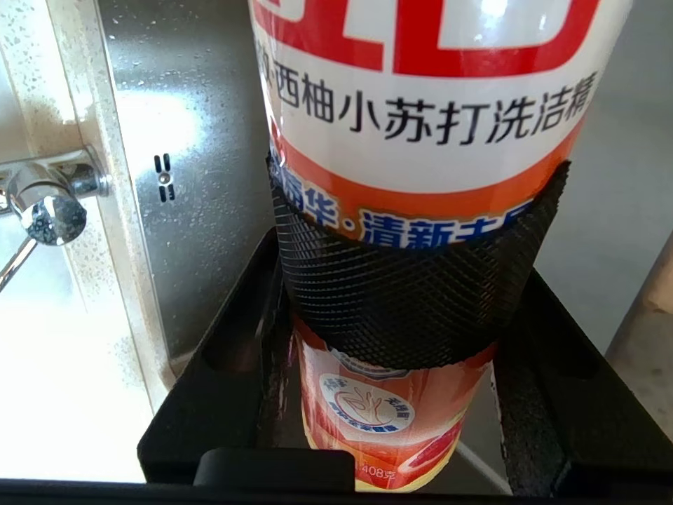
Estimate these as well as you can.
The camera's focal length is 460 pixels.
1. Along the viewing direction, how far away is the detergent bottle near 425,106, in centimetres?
Approx. 5.6 centimetres
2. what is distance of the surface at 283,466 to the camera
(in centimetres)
Approx. 6.6 centimetres
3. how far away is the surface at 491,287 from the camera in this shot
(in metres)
Approx. 0.080 metres
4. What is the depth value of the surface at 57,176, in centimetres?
Approx. 40.6 centimetres
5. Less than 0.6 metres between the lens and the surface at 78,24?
Yes
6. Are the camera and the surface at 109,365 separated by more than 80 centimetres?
No
